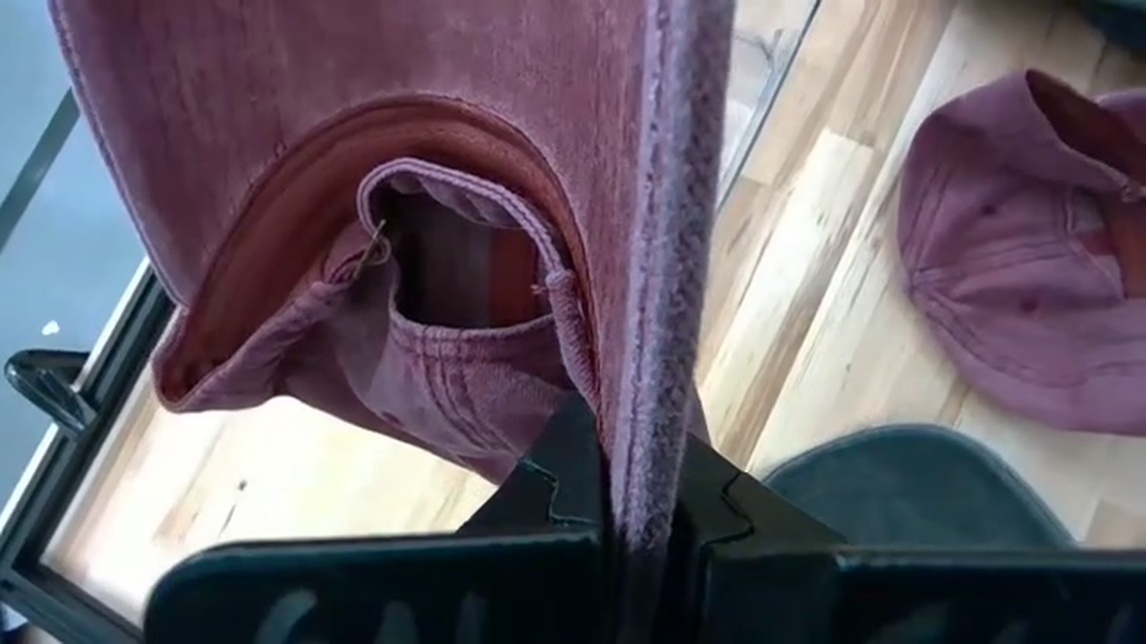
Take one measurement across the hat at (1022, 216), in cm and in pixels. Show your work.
Physical size ~ 18.3 cm
Edges: (1022, 74), (1022, 412)
Apparent size = 412 - 74 = 338 px
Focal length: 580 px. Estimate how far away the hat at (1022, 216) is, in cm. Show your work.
Distance = focal length * physical size / apparent size = 580 * 18.3 / 338 = 31.4 cm
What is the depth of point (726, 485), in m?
0.070
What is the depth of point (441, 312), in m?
0.151
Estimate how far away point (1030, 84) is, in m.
0.304
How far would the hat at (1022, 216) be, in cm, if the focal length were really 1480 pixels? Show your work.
Distance = focal length * physical size / apparent size = 1480 * 18.3 / 338 = 80.1 cm
